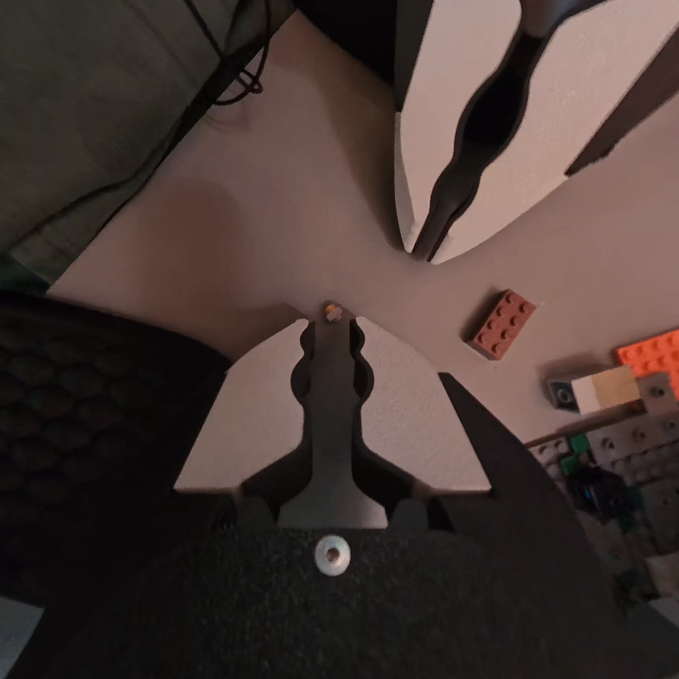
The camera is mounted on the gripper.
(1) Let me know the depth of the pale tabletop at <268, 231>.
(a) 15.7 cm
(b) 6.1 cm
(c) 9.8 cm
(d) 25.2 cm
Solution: (a) 15.7 cm
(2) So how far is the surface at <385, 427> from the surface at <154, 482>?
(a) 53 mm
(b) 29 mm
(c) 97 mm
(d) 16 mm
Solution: (a) 53 mm
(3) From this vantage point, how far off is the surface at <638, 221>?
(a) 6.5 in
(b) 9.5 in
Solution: (a) 6.5 in
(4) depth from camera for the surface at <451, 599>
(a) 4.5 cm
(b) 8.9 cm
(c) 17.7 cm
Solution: (a) 4.5 cm
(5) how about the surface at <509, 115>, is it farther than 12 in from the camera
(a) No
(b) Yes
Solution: (a) No
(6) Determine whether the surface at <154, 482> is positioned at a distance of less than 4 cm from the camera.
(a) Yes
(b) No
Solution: (b) No
